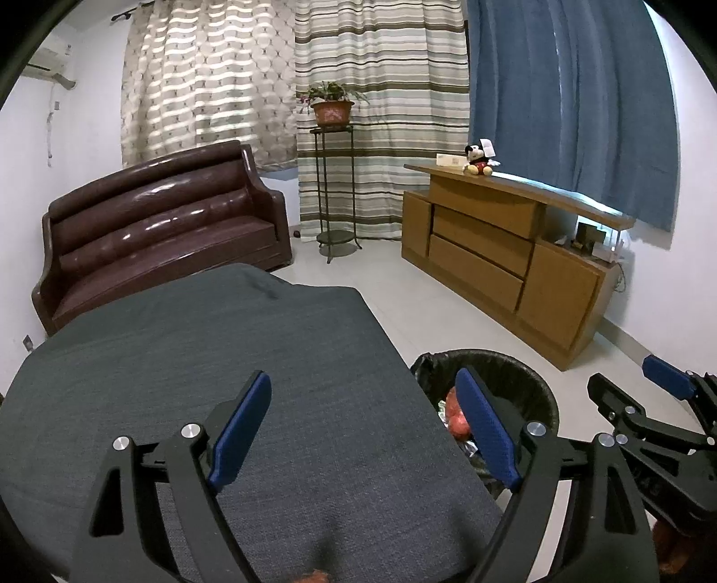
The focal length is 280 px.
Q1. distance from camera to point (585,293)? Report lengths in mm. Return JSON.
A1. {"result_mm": 772}

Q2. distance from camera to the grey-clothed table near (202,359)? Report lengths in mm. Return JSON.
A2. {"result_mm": 293}

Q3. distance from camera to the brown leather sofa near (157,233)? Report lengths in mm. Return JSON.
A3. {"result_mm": 1460}

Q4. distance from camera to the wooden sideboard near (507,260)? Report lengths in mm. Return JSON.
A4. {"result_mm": 1102}

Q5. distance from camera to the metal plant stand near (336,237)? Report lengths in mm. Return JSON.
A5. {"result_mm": 1927}

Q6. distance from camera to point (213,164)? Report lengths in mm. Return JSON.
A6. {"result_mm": 1689}

